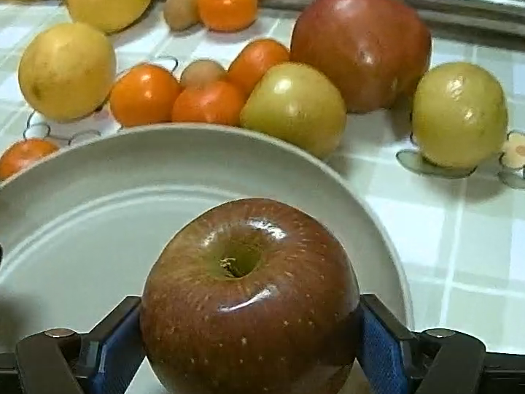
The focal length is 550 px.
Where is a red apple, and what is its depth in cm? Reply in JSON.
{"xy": [249, 300], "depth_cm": 11.8}
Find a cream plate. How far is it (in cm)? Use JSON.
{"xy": [87, 221], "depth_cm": 24.7}
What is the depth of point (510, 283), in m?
0.197
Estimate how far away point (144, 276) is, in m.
0.222
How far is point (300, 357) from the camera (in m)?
0.116
